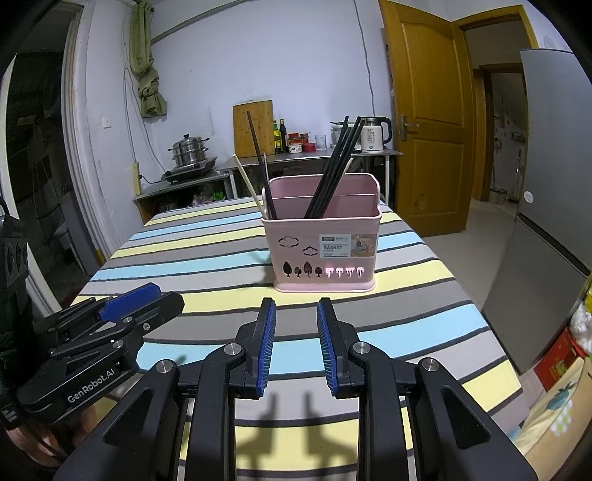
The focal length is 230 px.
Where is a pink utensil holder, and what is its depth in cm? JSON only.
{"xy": [328, 254], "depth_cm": 28.5}
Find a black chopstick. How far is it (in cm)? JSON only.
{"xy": [268, 199], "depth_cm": 29.5}
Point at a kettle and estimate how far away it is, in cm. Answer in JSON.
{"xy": [373, 135], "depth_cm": 122.7}
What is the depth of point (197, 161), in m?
1.398
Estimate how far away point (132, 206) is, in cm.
128.7
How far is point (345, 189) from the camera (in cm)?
32.4
